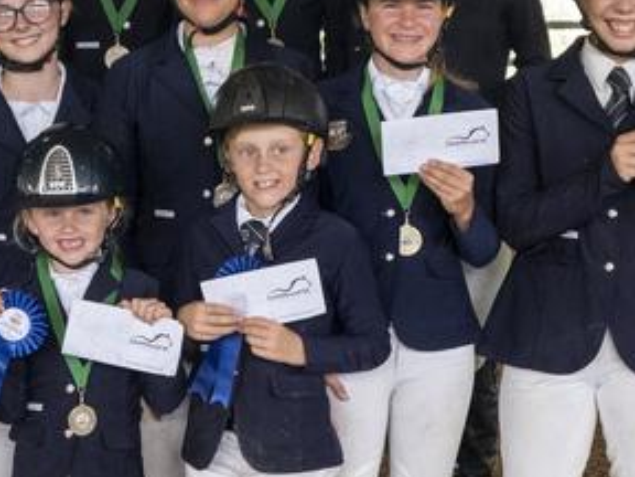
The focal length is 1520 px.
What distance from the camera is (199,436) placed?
3193 millimetres

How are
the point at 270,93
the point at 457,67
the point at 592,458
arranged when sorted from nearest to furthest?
the point at 270,93
the point at 457,67
the point at 592,458

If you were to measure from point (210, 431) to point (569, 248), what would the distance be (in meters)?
0.86

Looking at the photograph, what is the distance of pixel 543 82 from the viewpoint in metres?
3.33

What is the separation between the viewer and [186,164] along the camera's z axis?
3493 mm

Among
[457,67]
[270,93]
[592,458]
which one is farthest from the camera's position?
[592,458]

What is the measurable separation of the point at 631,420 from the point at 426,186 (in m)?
0.67

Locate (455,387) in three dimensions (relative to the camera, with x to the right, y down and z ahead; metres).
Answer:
(0.30, 0.33, 3.35)

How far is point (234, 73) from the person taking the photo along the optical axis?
126 inches

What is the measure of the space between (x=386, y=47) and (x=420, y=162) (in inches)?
12.0

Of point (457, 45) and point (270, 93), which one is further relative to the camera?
point (457, 45)

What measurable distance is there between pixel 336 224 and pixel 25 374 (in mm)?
730

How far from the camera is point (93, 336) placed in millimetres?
3112

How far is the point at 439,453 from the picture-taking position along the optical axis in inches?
132

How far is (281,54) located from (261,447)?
0.94 m

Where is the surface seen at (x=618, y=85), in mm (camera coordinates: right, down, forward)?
(652, -332, 3286)

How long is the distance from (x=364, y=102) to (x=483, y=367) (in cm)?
93

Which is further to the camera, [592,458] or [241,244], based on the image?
[592,458]

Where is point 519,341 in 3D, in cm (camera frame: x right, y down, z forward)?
(43, 22, 326)

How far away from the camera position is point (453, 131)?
3.22 meters

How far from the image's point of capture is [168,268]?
3.55 metres

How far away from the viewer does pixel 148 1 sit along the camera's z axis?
3990 millimetres
